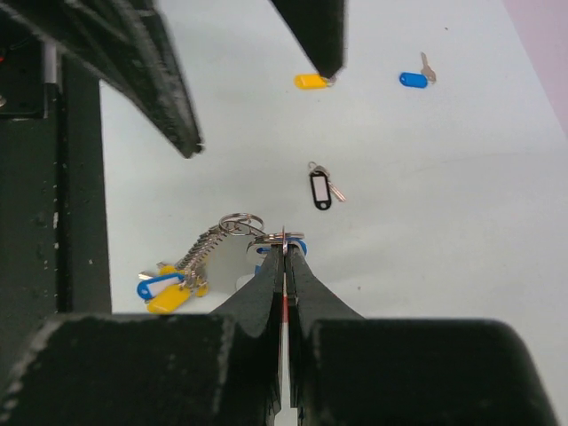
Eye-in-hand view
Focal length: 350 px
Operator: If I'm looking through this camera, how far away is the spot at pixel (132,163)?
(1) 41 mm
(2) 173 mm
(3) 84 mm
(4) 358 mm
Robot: 4
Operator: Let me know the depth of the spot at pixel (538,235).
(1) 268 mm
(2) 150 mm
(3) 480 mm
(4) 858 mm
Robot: 3
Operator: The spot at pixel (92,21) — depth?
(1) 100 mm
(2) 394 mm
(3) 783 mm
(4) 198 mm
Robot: 1
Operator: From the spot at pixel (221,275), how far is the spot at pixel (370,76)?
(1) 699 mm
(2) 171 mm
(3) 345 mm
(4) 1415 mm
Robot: 3
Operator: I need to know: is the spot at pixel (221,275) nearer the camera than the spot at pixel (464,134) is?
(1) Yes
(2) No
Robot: 1
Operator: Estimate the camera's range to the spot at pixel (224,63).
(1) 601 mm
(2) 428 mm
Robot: 2
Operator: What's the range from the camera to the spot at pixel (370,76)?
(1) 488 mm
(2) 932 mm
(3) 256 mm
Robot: 1
